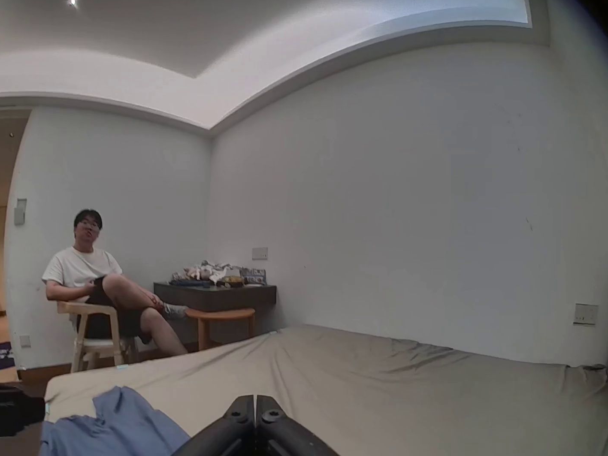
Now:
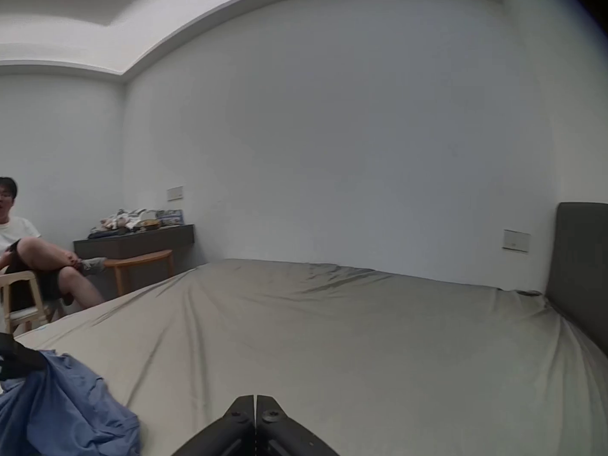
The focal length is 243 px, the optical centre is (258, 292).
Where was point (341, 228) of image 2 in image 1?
[424, 304]
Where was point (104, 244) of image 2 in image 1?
[186, 293]
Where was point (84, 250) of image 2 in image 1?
[165, 294]
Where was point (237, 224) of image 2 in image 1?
[320, 292]
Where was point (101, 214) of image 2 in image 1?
[185, 263]
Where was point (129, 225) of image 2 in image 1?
[213, 278]
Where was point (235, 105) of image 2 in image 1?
[323, 172]
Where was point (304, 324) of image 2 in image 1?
[392, 408]
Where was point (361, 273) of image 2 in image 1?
[441, 352]
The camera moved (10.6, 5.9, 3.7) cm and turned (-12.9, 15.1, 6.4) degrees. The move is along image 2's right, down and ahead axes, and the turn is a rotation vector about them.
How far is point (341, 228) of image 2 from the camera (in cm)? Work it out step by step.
Same point in image 1: (424, 304)
Lens distortion: too large to triangulate
Estimated depth ≈ 120.5 cm
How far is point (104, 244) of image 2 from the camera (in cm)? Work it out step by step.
Same point in image 1: (186, 293)
Lens distortion: too large to triangulate
Estimated depth ≈ 135.5 cm
